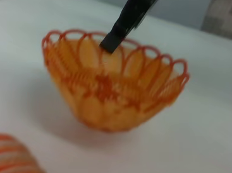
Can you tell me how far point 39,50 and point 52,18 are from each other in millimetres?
175

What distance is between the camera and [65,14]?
2.414ft

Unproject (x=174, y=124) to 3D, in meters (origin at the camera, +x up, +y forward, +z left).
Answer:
(-0.043, 0.438, -0.064)

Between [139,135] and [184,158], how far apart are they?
0.161 feet

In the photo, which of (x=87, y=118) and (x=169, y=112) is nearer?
(x=87, y=118)

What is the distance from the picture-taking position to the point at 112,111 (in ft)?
1.09

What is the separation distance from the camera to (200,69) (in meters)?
0.62

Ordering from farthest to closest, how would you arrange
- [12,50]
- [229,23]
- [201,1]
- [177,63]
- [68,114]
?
[229,23], [201,1], [177,63], [12,50], [68,114]

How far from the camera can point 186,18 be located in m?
0.88

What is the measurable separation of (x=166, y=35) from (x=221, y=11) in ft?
10.26

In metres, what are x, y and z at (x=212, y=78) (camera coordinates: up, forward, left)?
(0.012, 0.595, -0.143)

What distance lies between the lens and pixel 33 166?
274 mm

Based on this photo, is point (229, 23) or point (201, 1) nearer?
point (201, 1)

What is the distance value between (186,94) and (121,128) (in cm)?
19.4

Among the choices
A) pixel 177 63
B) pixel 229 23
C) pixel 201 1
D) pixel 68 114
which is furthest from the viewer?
pixel 229 23

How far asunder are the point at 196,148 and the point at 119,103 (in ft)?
0.39

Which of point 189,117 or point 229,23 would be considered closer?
point 189,117

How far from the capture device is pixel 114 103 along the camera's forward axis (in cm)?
32.8

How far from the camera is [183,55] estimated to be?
26.35 inches

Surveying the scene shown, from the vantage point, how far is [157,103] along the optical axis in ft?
1.13

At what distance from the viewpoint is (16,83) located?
0.44 metres

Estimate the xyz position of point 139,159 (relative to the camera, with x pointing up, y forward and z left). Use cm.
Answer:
(-6.8, 36.3, -2.2)

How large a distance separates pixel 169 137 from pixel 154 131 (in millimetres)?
16
